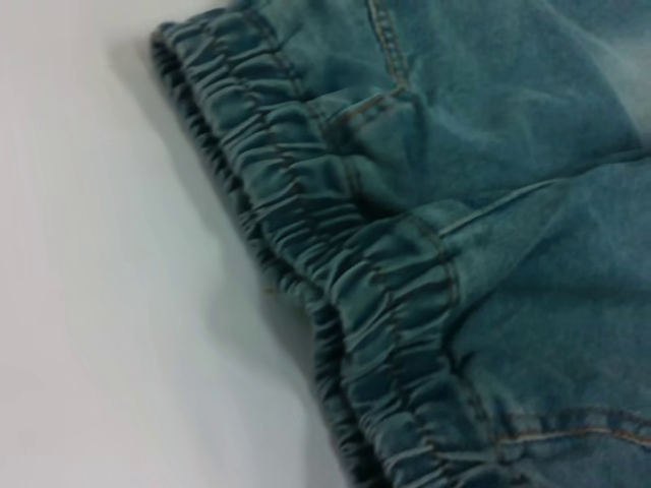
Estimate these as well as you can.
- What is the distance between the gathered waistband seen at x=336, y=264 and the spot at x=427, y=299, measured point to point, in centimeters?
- 3.3 cm
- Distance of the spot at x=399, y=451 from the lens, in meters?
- 0.191 m
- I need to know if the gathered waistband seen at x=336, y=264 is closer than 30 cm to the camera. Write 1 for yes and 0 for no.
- 1
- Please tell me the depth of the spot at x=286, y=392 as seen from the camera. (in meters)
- 0.192 m
